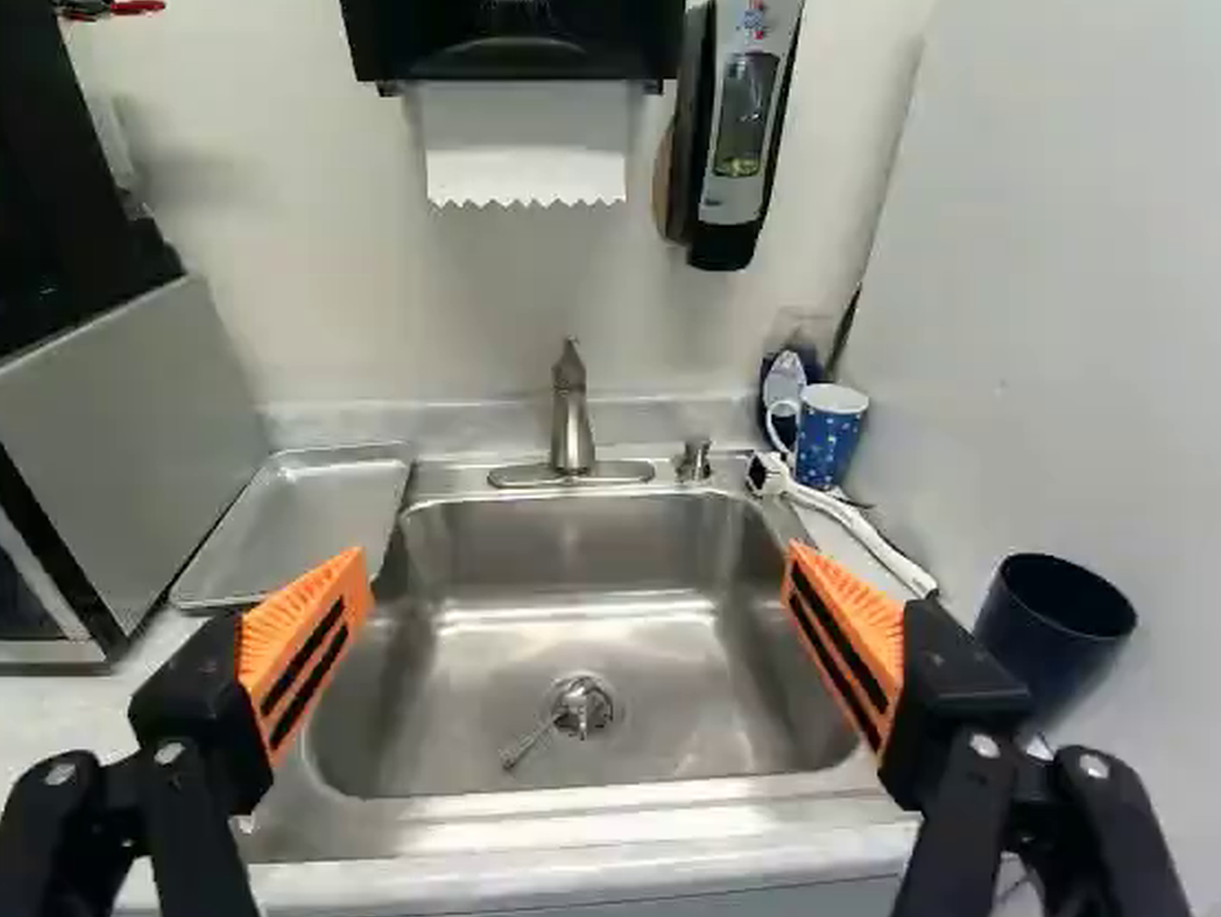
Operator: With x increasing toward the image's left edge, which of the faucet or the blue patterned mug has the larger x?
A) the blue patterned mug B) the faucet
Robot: B
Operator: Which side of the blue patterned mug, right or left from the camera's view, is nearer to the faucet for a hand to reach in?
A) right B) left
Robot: B
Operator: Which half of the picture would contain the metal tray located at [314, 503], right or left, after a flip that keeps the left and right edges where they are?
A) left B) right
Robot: A
